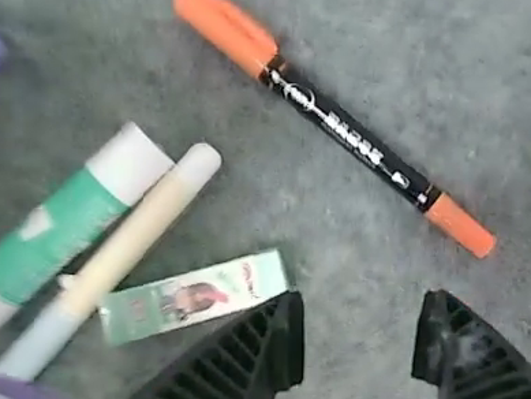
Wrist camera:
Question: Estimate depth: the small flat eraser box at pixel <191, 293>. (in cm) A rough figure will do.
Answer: 20 centimeters

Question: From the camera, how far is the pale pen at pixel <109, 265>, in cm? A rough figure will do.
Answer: 20 centimeters

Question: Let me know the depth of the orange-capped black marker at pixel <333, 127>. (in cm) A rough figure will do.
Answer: 21 centimeters

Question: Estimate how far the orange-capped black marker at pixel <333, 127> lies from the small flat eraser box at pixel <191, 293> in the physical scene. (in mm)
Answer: 73 millimeters

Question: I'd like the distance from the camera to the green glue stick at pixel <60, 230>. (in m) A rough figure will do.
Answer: 0.20 meters

